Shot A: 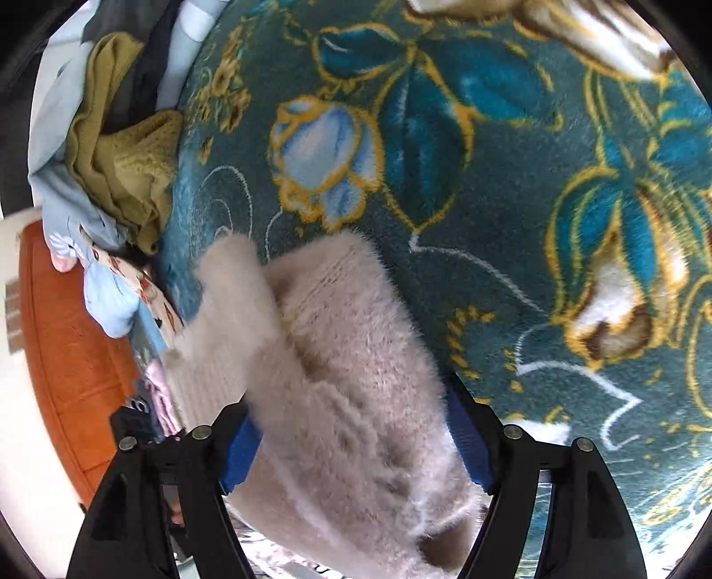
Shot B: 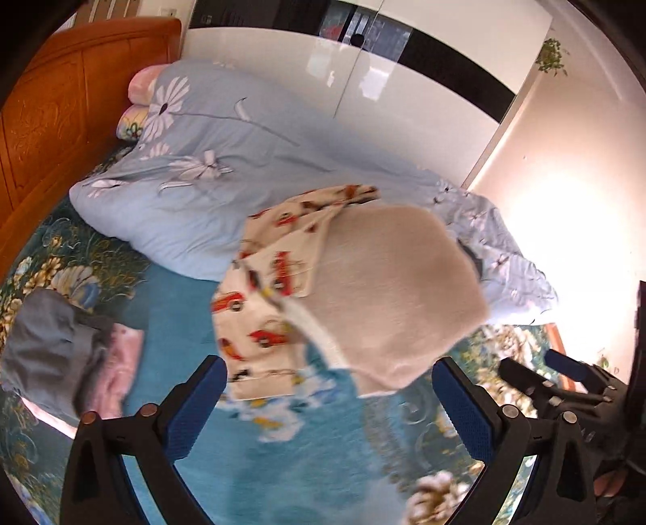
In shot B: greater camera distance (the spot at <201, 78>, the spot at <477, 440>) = The spot at <201, 78>.
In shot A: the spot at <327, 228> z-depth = 0.127 m.
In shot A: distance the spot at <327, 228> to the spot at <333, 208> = 0.011 m.
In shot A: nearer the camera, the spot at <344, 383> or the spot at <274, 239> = The spot at <344, 383>.
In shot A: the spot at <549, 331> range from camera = 0.078 m.
